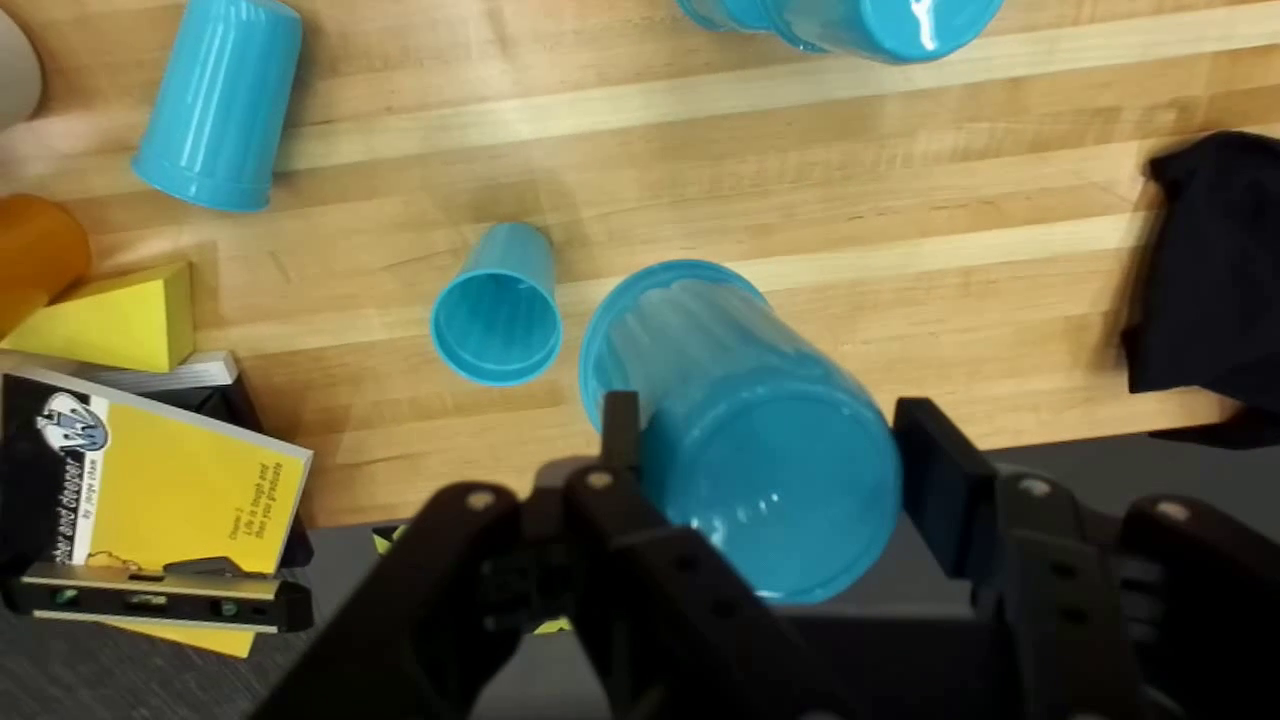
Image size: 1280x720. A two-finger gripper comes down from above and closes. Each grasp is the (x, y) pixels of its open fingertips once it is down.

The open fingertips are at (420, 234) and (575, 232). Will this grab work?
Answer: No

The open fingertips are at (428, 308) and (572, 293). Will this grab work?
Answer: Yes

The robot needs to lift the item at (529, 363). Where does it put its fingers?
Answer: [[427, 289], [574, 334]]

